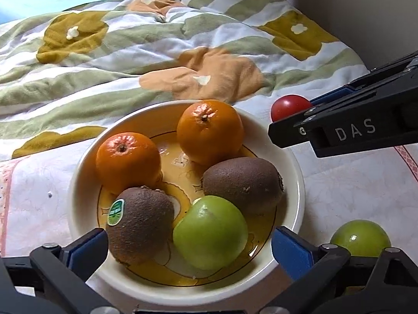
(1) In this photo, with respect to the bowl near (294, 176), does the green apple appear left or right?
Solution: left
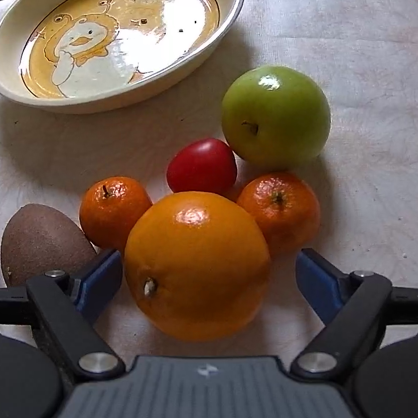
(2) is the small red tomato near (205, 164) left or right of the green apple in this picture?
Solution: left
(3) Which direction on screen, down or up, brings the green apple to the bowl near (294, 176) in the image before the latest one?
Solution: up
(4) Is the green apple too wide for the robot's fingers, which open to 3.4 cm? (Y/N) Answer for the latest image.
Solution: Y
